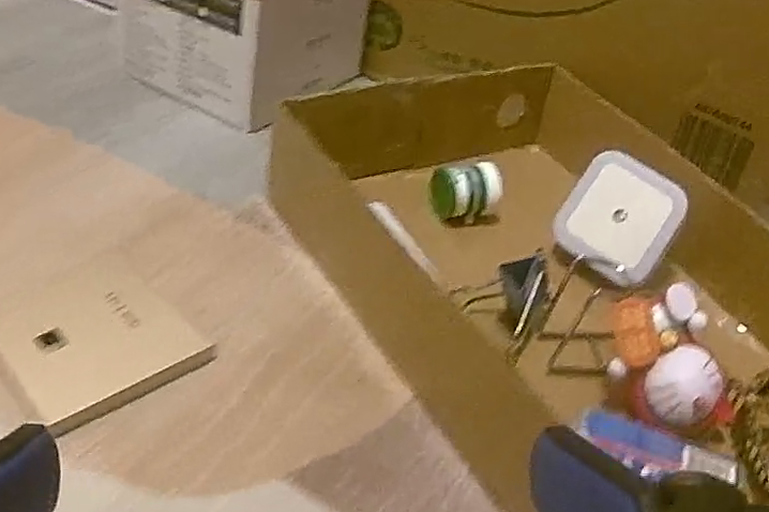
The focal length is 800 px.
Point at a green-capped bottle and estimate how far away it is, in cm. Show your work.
Pixel: (468, 194)
Edges: (430, 199), (503, 188)
Span in pixels = sqrt((503 - 430)^2 + (199 - 188)^2) = 74 px
Physical span: about 4.3 cm
Depth = focal length * physical span / span in pixels = 800 * 4.3 / 74 = 46.5 cm
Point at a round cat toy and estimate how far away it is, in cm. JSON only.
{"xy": [678, 388], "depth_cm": 32.3}
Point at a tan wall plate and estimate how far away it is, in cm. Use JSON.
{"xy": [93, 350], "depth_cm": 34.7}
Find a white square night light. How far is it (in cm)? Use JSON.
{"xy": [620, 214], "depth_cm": 42.0}
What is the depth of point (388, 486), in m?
0.318
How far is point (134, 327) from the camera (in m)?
0.362
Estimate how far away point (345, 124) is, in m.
0.457
